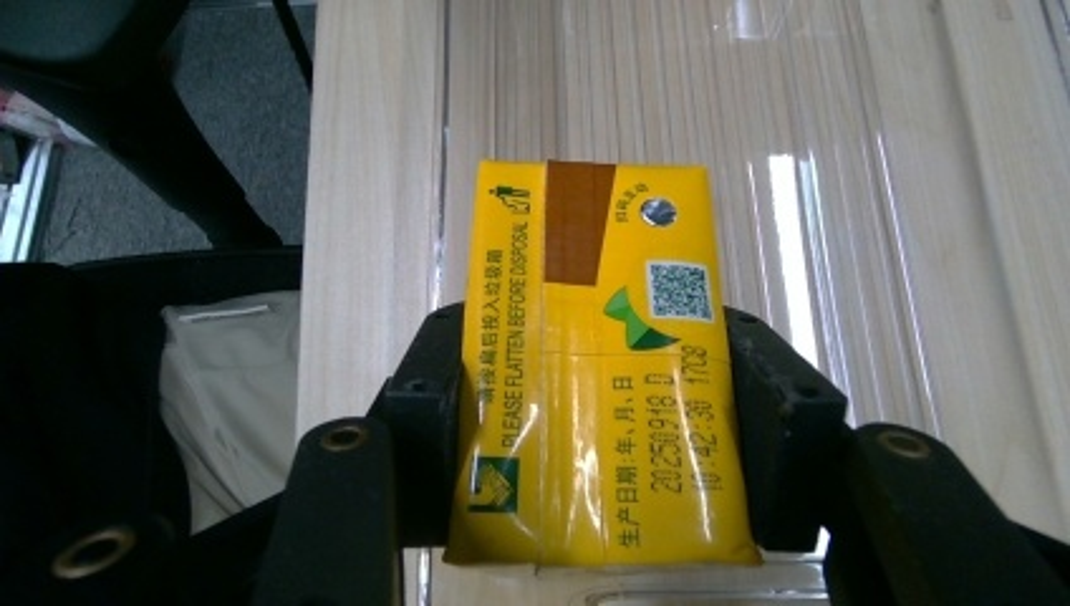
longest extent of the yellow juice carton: 5.6 centimeters.
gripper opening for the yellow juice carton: 3.5 centimeters.
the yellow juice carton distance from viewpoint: 6.5 centimeters.
